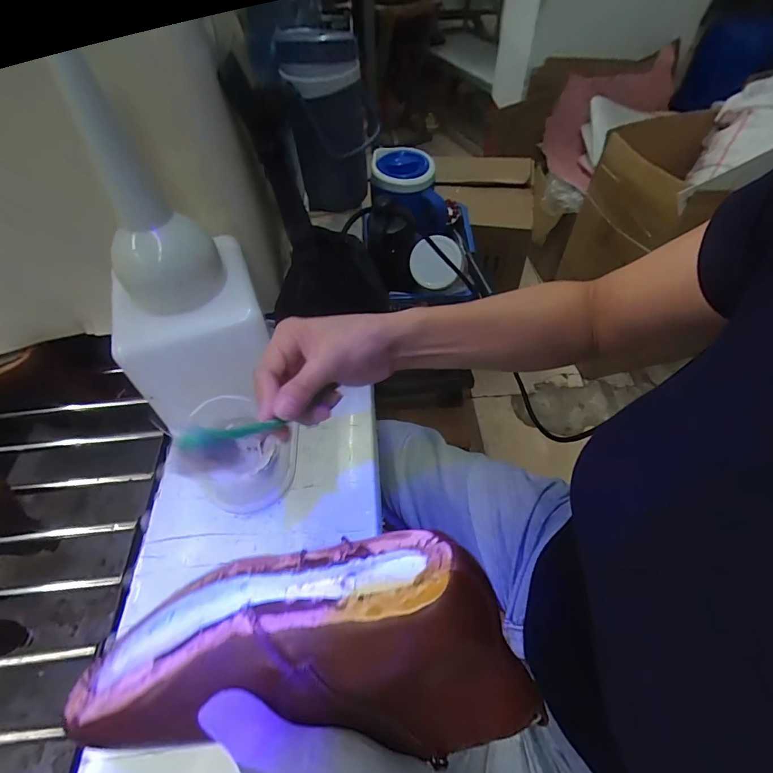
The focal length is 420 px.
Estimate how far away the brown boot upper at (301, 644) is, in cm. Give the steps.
Edge pixels: (74, 683), (542, 701)
Actual span ≈ 26.2 cm
Span in pixels = √((542 - 74)² + (701 - 683)²) = 468 px
Distance from the camera = focal length × actual span / span in pixels = 420 × 26.2 / 468 = 23.5 cm
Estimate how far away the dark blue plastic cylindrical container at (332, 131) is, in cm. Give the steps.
Edge pixels: (312, 27), (353, 209)
Actual span ≈ 31.7 cm
Span in pixels = √((353 - 312)² + (209 - 27)²) = 187 px
Distance from the camera = focal length × actual span / span in pixels = 420 × 31.7 / 187 = 71.2 cm
